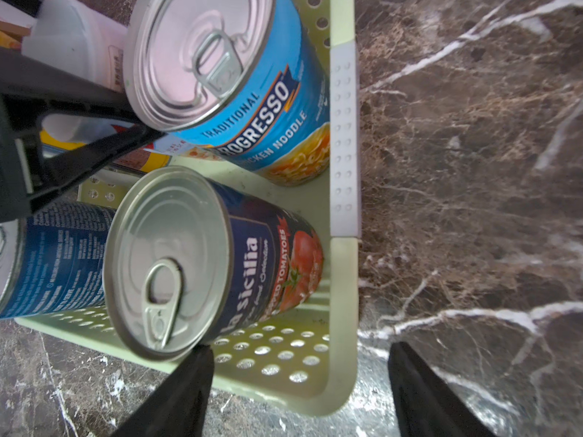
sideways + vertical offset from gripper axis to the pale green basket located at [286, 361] Approximately 0.6 cm to the left and 3.1 cm down.
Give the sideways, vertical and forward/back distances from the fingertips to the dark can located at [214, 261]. 3.3 cm to the left, 3.2 cm up and 1.4 cm forward.
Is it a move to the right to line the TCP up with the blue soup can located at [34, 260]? Nope.
